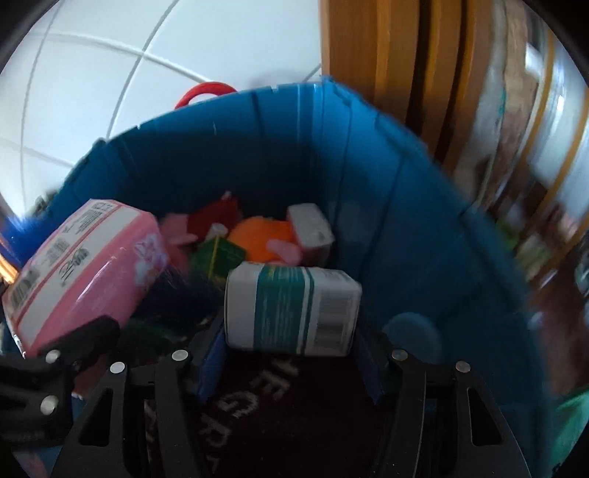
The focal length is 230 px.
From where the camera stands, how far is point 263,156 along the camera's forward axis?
0.36 metres

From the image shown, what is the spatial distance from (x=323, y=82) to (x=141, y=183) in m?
0.36

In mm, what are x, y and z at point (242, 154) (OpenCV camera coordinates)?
(-82, -164, 355)

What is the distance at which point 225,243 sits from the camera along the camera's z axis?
273 millimetres

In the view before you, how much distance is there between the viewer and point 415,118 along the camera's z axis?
0.46 m

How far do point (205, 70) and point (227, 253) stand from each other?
489 mm

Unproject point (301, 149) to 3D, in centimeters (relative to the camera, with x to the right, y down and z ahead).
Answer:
(2.0, -17.6, 36.4)

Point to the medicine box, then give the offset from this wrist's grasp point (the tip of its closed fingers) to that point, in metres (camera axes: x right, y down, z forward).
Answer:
(291, 309), offset (-0.001, -0.011, -0.034)

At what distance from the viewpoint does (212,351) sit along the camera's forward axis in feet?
0.26

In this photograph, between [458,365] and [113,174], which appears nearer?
[458,365]

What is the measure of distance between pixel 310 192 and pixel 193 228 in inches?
8.83

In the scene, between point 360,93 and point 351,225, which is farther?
point 360,93

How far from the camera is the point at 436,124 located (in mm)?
463

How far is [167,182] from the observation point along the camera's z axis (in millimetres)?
361

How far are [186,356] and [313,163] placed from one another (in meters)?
0.36

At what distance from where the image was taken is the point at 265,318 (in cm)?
9.4

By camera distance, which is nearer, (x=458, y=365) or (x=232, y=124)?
(x=458, y=365)

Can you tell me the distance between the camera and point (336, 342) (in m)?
0.09
